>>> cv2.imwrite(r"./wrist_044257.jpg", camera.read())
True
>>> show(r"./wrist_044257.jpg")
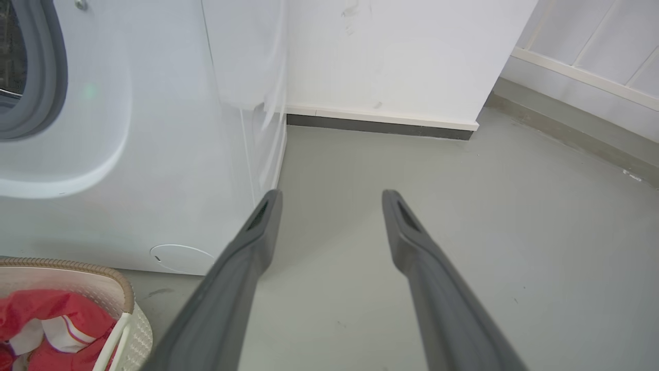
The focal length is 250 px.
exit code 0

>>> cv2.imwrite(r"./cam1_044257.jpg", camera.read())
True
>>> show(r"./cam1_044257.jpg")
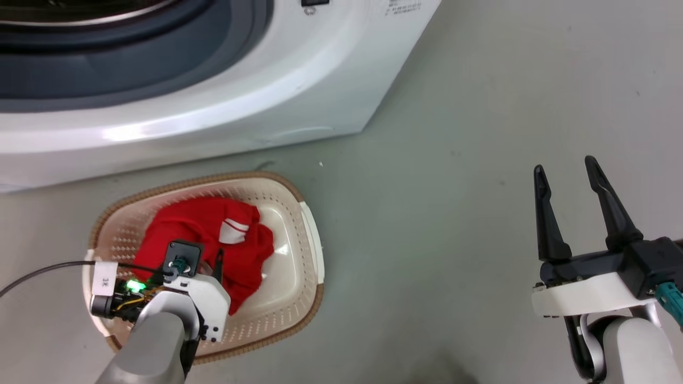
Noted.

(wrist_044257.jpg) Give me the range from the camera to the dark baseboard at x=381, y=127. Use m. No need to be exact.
The depth of the dark baseboard at x=381, y=127 is 0.92 meters.
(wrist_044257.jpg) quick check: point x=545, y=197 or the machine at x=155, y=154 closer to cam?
Looking at point x=545, y=197 and the machine at x=155, y=154, the camera sits closer to the machine at x=155, y=154.
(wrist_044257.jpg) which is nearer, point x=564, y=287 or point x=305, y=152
The nearer to the camera, of point x=564, y=287 and point x=305, y=152, is point x=564, y=287.
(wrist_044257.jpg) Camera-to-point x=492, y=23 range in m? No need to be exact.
In camera coordinates, point x=492, y=23 has a depth of 0.70 meters.
